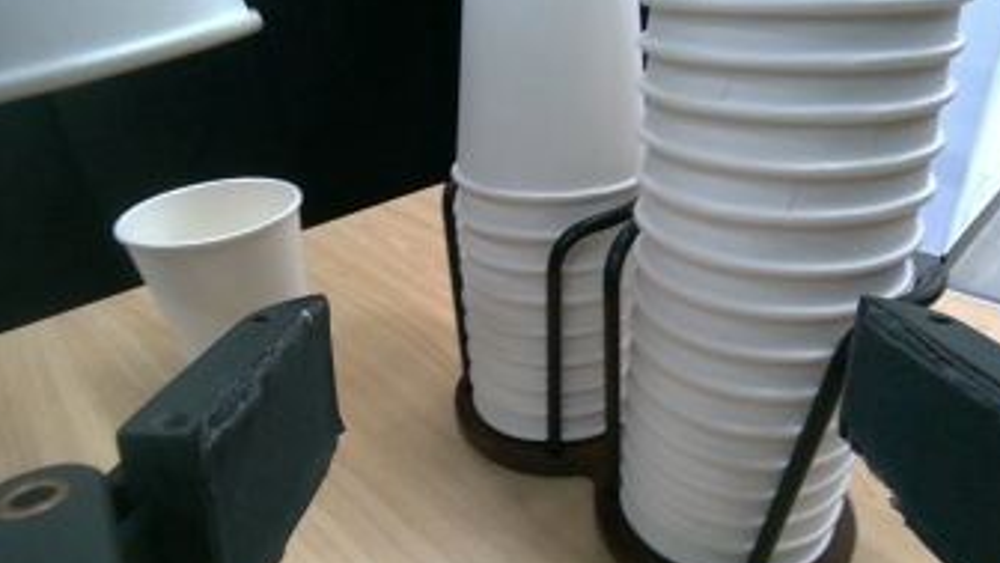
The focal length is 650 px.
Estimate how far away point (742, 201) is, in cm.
17.6
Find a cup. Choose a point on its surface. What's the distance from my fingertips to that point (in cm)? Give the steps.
Where the fingertips would meet: at (582, 328), depth ≈ 11.2 cm
Cup: at (215, 269), depth ≈ 30.2 cm
Forward = object depth − fingertip depth = 30.2 − 11.2 = 19.0 cm
Right of the fingertips ≈ -15.7 cm
Down from the fingertips ≈ -1.6 cm
Total distance = √(forward² + right² + down²) = √(19.0² + (-15.7)² + (-1.6)²) = 24.7 cm
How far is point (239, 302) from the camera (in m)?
0.32
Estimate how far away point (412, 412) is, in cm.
35.2
